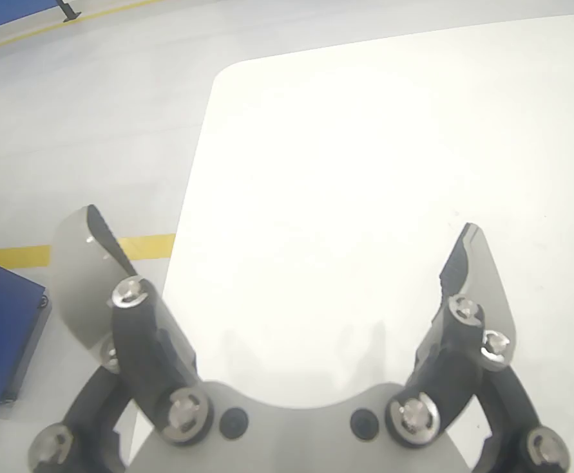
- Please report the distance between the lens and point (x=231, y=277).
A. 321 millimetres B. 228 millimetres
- A
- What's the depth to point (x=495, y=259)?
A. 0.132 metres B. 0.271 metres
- B
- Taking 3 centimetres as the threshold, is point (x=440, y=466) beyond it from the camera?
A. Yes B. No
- A
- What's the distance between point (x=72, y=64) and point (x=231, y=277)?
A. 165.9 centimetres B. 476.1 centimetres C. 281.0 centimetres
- C
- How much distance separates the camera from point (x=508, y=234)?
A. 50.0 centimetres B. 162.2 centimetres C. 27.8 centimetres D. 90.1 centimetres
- C
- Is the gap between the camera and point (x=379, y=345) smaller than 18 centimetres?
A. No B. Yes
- A
